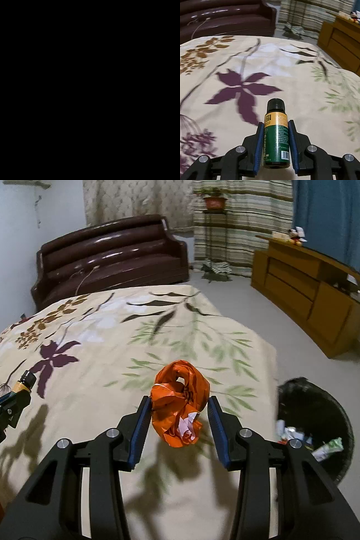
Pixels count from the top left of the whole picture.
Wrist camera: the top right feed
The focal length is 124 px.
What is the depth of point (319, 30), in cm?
212.2
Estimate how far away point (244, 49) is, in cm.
33.4
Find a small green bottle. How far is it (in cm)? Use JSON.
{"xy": [276, 138], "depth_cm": 9.7}
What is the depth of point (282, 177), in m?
0.121
